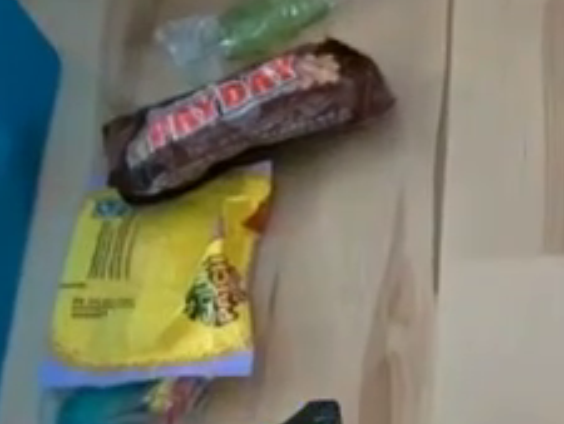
what is distance of the yellow packet near 156,282 to the camera
Roughly is fine.
28 cm
what is distance of pixel 94,257 to the camera
Roughly is fine.
29 cm
what is distance of pixel 76,387 to the camera
Roughly is fine.
28 cm
